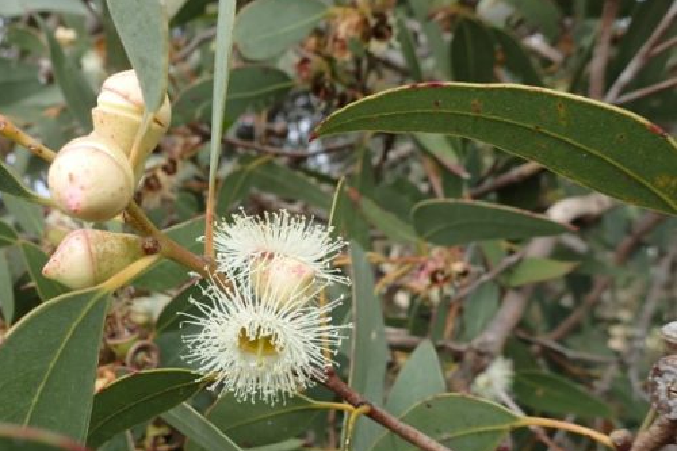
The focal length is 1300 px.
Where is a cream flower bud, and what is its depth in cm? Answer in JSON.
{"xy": [91, 258], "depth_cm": 23.4}
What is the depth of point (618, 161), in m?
0.235
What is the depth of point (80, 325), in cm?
23.6
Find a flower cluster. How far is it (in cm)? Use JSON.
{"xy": [268, 308], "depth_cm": 27.0}
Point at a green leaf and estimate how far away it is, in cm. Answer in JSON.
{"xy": [367, 343], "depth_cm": 30.8}
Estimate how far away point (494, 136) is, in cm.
23.6
